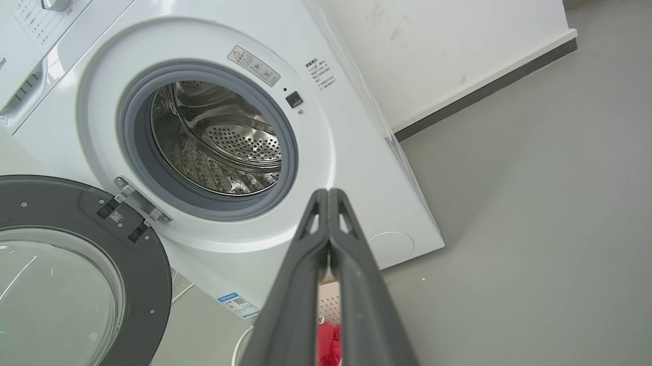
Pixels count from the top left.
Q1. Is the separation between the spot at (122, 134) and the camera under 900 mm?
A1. Yes

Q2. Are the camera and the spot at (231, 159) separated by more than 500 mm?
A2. Yes

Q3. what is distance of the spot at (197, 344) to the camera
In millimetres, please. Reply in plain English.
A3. The camera sees the spot at (197, 344) at a depth of 930 mm.

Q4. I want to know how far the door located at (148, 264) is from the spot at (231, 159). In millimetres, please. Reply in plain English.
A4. Between the door located at (148, 264) and the spot at (231, 159), the distance is 458 mm.

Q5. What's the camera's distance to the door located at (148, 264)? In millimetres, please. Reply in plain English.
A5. From the look of it, the door located at (148, 264) is 579 mm from the camera.

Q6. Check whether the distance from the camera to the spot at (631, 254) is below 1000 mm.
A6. Yes

